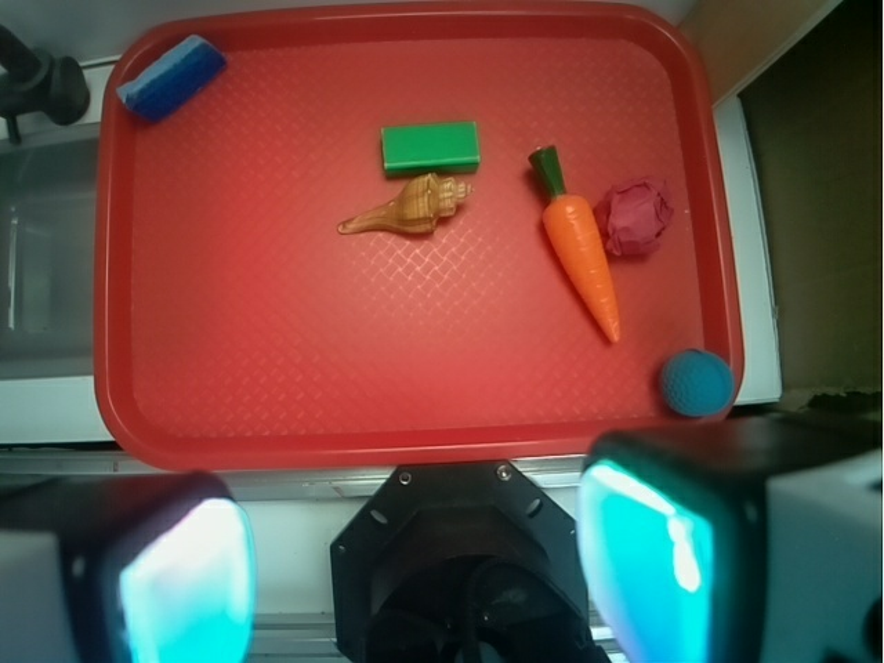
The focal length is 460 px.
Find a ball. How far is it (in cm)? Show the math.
Location: (694, 383)
Endpoints: (660, 383), (735, 383)
Size in pixels = 735 - 660 = 75 px
Physical size ≈ 4.7 cm
Distance from the camera = focal length · physical size / size in pixels = 460 · 4.7 / 75 = 28.8 cm
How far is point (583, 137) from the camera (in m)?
0.33
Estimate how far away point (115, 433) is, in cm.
29.3
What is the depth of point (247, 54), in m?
0.33
